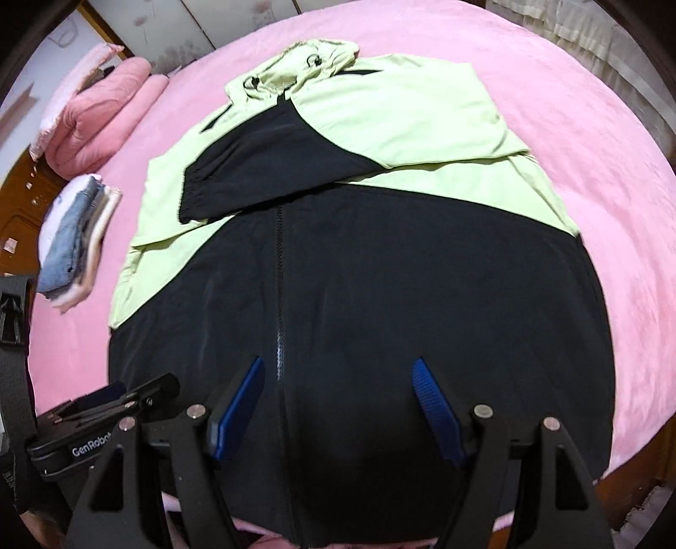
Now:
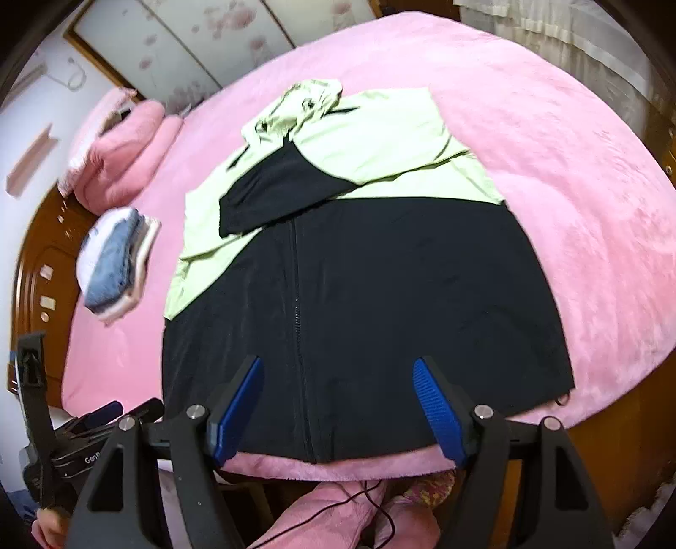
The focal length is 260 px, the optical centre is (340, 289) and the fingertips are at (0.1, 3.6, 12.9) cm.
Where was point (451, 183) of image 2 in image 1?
[513, 192]
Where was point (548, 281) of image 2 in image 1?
[613, 347]
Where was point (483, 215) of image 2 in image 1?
[550, 246]
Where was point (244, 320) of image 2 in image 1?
[204, 344]
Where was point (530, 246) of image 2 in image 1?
[602, 300]
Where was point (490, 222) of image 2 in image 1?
[557, 257]
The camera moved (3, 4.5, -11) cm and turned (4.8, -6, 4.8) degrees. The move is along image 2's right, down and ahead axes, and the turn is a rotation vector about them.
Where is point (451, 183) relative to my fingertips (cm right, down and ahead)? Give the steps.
Match in image 1: (513, 192)
Lens distortion: too large to triangulate
Estimated depth ≈ 28.3 cm
Right of the camera ≈ 13.7 cm
Down from the camera ≈ -13.1 cm
Offset = (right, down, depth) - fingertips = (13.7, -13.1, 28.3) - (0.1, 3.6, 12.9) = (13.6, -16.7, 15.4) cm
If I closed now, would that point be between the fingertips? no
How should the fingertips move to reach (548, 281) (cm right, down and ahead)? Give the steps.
Match in image 1: (613, 347)
Lens distortion: too large to triangulate
Estimated depth ≈ 20.2 cm
Right of the camera ≈ 21.1 cm
Down from the camera ≈ -0.8 cm
Offset = (right, down, depth) - fingertips = (21.1, -0.8, 20.2) - (0.1, 3.6, 12.9) = (21.0, -4.4, 7.3) cm
If I closed now, would that point be between the fingertips? no
